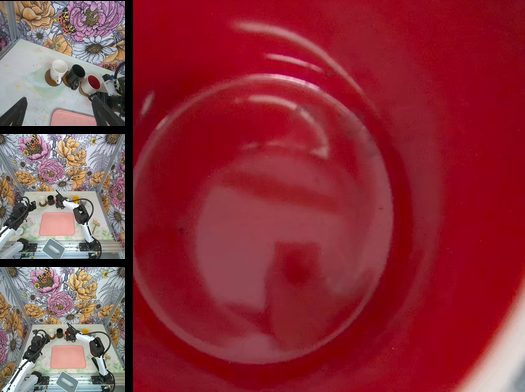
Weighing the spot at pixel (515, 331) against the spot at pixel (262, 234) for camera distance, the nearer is the spot at pixel (515, 331).
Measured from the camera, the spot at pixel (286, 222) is 125 mm away.
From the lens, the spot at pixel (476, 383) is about 45 mm away.
